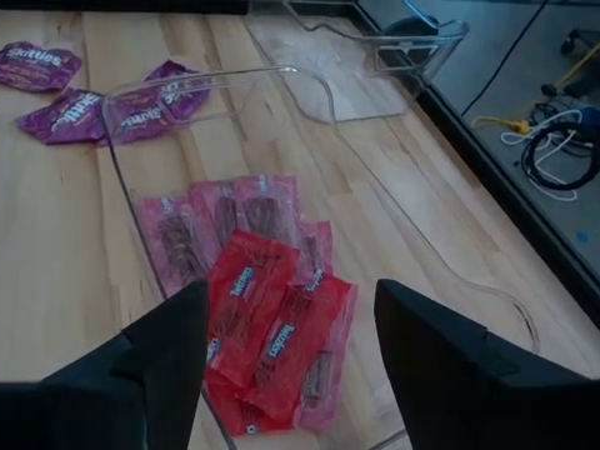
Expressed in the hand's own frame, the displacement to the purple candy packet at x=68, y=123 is 17.6 cm left, 1.4 cm up and 29.2 cm forward.
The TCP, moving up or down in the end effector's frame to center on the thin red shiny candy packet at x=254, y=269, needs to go 7.7 cm down.
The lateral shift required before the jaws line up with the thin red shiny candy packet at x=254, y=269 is 0.4 cm left.
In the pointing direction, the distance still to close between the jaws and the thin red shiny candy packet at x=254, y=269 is 17.1 cm.
